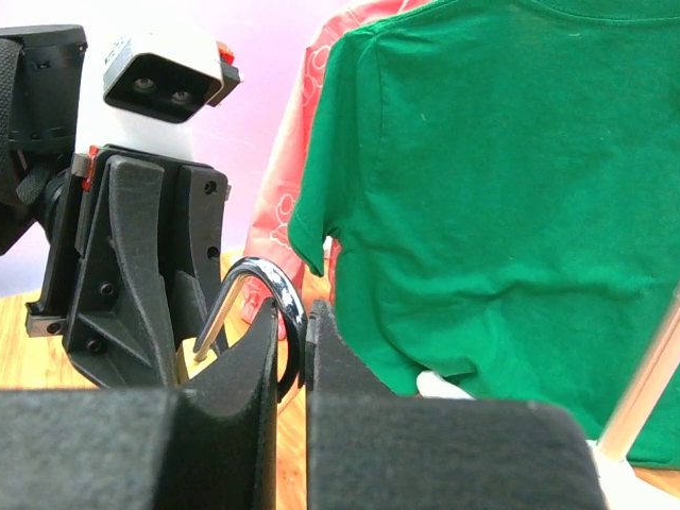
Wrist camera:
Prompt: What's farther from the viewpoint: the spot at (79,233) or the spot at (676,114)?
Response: The spot at (676,114).

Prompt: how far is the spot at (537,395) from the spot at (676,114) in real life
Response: 298 mm.

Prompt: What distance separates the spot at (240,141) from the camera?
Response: 743 mm.

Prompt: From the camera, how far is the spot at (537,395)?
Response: 499 mm.

